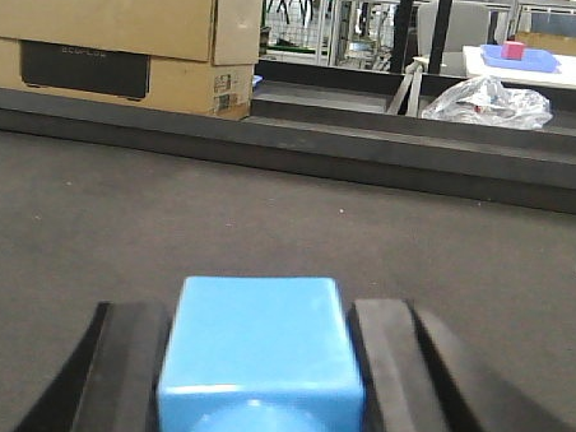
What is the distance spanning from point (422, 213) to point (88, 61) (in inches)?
23.11

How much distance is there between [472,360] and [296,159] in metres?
0.891

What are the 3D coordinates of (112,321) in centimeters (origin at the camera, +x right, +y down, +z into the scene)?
(-2.8, 1.7, 10.1)

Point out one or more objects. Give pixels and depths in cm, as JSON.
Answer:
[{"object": "box", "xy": [103, 32], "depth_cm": 98.8}, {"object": "light blue block", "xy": [256, 338], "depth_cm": 9.8}, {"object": "belt", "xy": [1, 223], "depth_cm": 77.6}]

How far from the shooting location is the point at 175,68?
3.248 ft

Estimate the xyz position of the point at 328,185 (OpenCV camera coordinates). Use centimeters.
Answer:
(6.0, -4.7, 95.6)

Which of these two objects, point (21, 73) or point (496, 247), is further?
point (21, 73)

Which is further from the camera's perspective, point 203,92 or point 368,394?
point 203,92

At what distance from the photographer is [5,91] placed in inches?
40.81

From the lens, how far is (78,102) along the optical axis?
1017 millimetres

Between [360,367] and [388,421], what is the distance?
14mm

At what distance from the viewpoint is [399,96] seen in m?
1.560

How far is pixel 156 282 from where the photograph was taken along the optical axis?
26.94 inches

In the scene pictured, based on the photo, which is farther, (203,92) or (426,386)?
(203,92)

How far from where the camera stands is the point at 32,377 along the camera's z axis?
21.13 inches

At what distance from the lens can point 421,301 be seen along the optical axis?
0.693m

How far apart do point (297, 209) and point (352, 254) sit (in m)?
0.132

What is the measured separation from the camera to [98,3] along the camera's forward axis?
0.975 meters
